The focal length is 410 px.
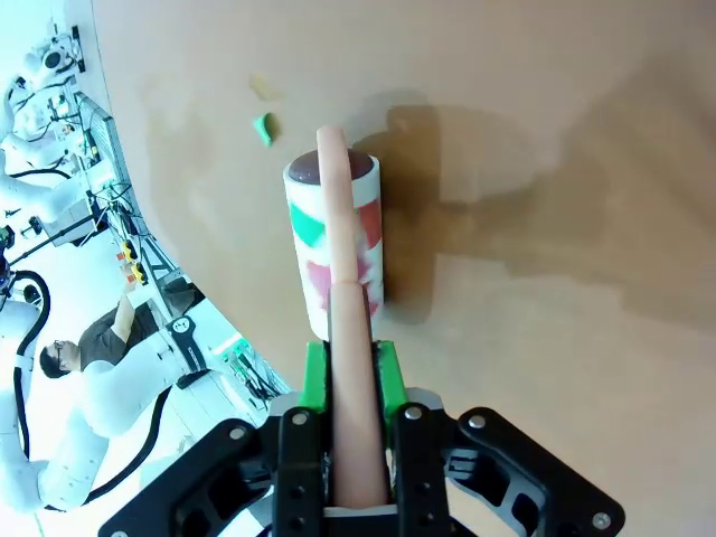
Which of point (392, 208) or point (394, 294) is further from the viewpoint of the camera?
point (394, 294)

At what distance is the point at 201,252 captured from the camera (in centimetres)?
51.4

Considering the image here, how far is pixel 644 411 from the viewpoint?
0.142 metres

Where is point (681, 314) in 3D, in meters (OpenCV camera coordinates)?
(0.118, 0.015, 0.115)

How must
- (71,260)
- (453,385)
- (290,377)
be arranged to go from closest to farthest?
(453,385), (290,377), (71,260)

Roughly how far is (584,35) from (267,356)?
482 millimetres

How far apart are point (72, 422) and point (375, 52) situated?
2.779 ft

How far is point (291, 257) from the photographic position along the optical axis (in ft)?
1.061

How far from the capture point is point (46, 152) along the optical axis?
1.776 meters

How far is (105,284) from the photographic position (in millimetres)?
3704

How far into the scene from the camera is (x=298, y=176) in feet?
0.588

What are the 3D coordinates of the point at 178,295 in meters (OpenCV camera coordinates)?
(-0.952, 0.108, 1.993)

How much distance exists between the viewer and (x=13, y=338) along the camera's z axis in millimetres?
656

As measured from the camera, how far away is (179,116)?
0.377 m

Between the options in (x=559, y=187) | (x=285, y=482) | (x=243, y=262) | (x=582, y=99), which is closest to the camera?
(x=285, y=482)

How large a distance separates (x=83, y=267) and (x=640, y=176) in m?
4.565

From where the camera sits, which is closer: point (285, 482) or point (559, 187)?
point (285, 482)

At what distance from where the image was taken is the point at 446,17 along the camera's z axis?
13.3 cm

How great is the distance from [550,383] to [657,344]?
63 mm

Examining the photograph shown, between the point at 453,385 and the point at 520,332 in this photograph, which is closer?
the point at 520,332

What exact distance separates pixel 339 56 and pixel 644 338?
190 mm

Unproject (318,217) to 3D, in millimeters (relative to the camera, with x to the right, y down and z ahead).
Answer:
(-18, -26, 180)

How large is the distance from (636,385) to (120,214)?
6.564ft
